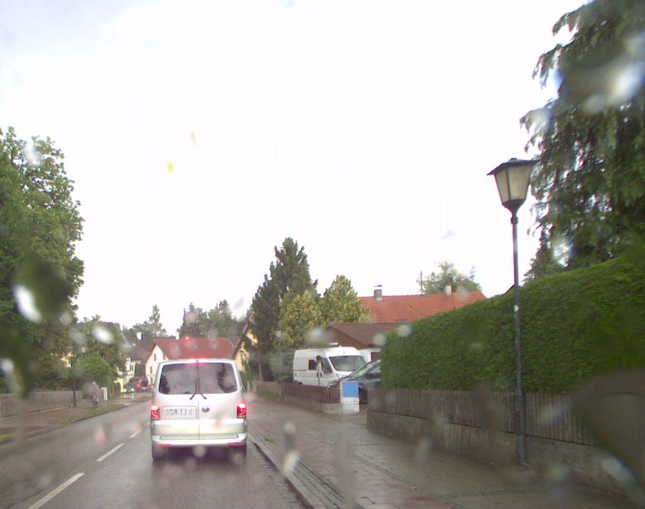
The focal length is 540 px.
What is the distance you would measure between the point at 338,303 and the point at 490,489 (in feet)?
97.8

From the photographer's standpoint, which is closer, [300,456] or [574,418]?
[574,418]

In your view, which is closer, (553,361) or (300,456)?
(553,361)

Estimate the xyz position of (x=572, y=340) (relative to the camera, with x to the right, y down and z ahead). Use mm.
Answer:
(2822, 1062, 7290)

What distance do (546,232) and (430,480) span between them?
16.7 feet

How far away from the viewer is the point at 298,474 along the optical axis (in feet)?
25.6

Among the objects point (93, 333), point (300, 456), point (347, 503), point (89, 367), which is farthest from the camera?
point (93, 333)

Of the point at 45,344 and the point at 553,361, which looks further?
the point at 45,344

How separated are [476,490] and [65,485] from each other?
5.47m

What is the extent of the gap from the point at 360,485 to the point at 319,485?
0.52 metres

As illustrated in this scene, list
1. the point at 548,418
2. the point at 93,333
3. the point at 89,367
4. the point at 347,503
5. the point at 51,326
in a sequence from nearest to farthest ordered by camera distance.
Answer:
1. the point at 347,503
2. the point at 548,418
3. the point at 51,326
4. the point at 89,367
5. the point at 93,333

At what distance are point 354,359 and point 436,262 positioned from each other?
5603cm

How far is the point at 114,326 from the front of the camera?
57875 mm

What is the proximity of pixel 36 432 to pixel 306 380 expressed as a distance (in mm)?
15065

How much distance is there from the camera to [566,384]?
737 centimetres

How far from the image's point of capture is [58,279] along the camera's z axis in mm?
25743

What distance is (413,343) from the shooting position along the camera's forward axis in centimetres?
1211

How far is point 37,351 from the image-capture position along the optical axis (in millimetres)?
24400

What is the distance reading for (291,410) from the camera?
75.4 ft

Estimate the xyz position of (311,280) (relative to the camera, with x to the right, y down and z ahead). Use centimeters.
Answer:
(-90, 167, 3750)

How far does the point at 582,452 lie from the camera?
6.97 m

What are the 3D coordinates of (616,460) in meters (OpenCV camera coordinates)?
(3.04, 2.21, 6.46)

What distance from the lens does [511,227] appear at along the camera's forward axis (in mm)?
8345
